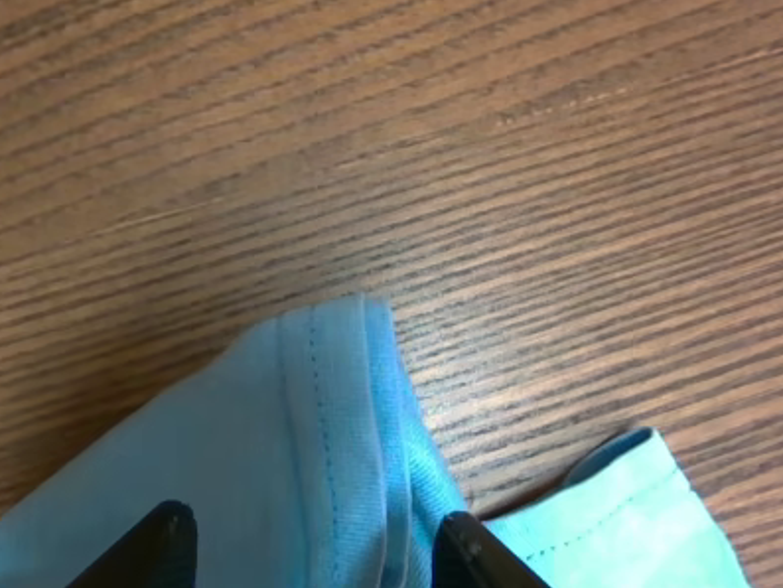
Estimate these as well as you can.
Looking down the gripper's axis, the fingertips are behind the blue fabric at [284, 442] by 3 cm.
